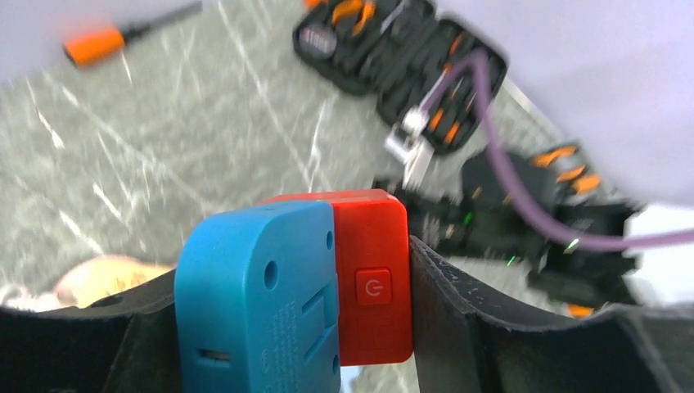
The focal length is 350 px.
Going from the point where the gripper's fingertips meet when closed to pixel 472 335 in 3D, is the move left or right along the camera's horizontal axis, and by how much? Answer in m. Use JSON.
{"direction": "right", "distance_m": 0.031}

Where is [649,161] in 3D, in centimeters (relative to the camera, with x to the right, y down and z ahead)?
(49.5, -6.0, 56.9)

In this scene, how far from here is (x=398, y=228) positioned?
124 mm

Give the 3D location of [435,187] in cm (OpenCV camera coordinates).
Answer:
(12.8, -1.5, 50.4)

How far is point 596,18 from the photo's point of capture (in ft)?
1.66

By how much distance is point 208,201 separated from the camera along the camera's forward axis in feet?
1.36

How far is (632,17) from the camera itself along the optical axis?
47.8 cm

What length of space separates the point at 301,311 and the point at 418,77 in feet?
1.68

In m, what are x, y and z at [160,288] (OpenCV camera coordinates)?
(-0.045, 0.022, 0.086)

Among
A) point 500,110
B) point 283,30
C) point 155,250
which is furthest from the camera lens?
point 500,110

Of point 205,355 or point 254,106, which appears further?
point 254,106

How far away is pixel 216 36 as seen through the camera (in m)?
0.49

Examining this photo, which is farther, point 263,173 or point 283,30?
point 283,30

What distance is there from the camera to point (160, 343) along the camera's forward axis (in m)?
0.07

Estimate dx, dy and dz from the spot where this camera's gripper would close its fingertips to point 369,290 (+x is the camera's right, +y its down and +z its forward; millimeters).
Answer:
(14, 15, -26)

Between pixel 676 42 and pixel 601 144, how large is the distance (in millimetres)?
182

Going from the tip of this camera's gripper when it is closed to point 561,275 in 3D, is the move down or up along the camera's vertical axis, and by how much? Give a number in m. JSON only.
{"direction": "down", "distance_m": 0.045}

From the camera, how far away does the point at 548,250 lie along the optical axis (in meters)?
0.29

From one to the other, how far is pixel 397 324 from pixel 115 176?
15.60 inches

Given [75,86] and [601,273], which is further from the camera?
[75,86]

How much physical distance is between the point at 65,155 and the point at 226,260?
1.421ft

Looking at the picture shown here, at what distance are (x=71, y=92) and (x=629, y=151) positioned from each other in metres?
0.82

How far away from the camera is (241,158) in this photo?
44.4cm

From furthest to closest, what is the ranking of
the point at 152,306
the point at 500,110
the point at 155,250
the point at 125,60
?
1. the point at 500,110
2. the point at 125,60
3. the point at 155,250
4. the point at 152,306

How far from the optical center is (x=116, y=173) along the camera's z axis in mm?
398

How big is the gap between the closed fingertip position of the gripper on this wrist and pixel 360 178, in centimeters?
33.3

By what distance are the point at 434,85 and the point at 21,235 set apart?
0.54m
